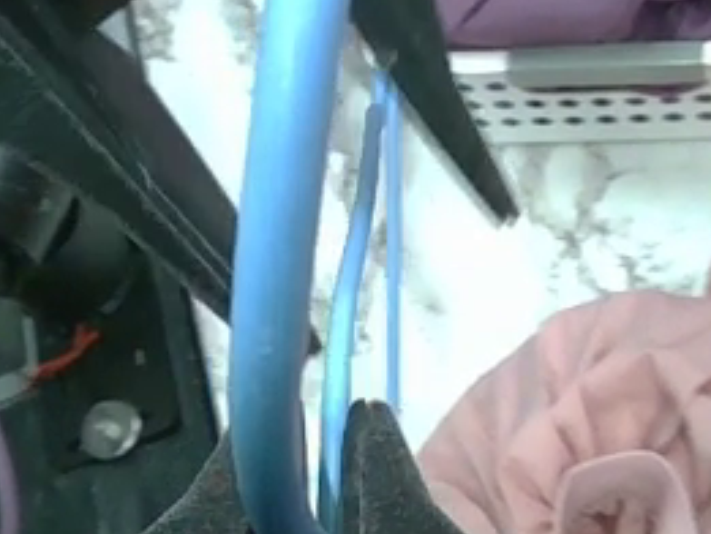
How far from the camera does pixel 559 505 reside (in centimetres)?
38.4

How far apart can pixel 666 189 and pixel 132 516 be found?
11.33 inches

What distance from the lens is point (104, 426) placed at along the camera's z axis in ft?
1.880

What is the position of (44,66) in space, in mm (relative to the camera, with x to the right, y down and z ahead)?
(-44, -29, 170)

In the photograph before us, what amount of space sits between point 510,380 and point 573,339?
0.100 ft

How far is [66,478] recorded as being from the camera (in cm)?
57.1

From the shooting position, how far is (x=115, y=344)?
0.592 m

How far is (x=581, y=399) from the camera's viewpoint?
0.396 meters

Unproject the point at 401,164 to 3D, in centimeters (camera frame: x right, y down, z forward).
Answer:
(2.3, -5.0, 58.8)

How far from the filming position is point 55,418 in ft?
1.924

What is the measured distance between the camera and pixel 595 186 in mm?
545

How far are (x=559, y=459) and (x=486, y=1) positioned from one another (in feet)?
0.621

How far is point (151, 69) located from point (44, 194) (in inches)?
6.96

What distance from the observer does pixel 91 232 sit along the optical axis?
575mm

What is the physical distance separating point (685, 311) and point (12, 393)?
0.351 m

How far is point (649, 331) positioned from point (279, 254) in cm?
33.0

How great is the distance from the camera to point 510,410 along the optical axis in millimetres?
428

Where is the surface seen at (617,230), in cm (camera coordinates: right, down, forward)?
(11.8, -1.6, 53.2)
